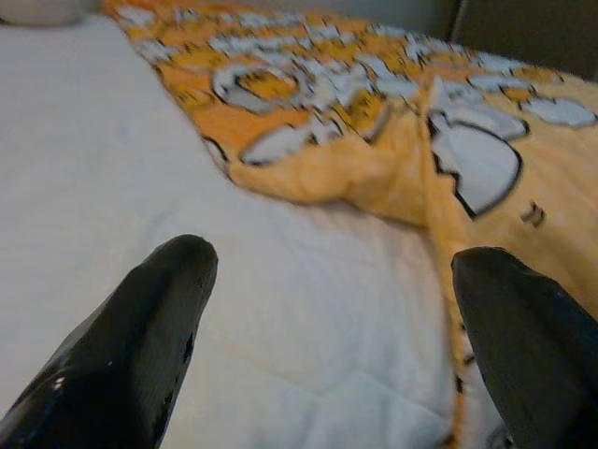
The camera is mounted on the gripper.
does the camera sit more than 6 inches from the spot at x=553, y=193
yes
Give the depth of the spot at x=533, y=249 relative to the camera. In inches, please. Number only.
12.3
the depth at the spot at x=510, y=208? In inches, please. Number only.
12.2
Along the viewing direction, how far away is the spot at x=164, y=36? In inches, please. Number only.
32.4
Depth ordering question: the spot at x=533, y=370 in front of the spot at x=128, y=165 relative to the camera?
yes
What's the depth of the spot at x=43, y=326 in this frame? In inches, please. Number only.
9.7
dist the spot at x=553, y=193 to the spot at x=510, y=208? In inches, please. Number only.
2.0
